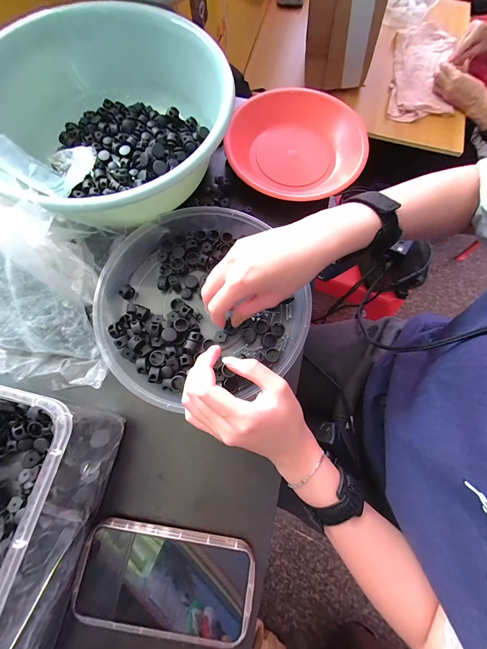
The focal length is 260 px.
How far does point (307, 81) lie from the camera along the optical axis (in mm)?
738

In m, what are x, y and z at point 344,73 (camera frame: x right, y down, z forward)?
(0.256, -0.635, 0.667)

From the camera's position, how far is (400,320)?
1.644ft

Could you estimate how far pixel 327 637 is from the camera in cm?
83.9

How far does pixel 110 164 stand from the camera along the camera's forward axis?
14.39 inches

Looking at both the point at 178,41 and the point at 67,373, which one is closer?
the point at 67,373

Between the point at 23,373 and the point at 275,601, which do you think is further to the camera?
the point at 275,601

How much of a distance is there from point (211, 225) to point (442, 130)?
825 millimetres

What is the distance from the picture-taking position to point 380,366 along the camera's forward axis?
0.373 metres

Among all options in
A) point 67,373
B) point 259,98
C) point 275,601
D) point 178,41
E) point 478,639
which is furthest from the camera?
point 275,601

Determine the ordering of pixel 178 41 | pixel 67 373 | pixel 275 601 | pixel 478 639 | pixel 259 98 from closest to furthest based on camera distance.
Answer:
1. pixel 478 639
2. pixel 67 373
3. pixel 178 41
4. pixel 259 98
5. pixel 275 601

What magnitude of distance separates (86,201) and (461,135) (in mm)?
1027

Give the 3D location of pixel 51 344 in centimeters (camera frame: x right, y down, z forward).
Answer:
(-20.0, 2.1, 27.5)

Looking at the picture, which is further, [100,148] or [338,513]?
[100,148]

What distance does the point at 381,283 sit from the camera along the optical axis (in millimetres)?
637

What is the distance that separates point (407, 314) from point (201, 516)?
1.177 metres

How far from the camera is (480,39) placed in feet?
2.426

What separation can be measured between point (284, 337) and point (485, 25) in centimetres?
110.6

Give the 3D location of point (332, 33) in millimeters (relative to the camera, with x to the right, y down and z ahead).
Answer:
(193, -636, 575)

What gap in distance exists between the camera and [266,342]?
311 millimetres

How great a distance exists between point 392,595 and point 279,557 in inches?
33.66

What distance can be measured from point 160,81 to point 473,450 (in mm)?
571

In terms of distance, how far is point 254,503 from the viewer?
0.900 feet
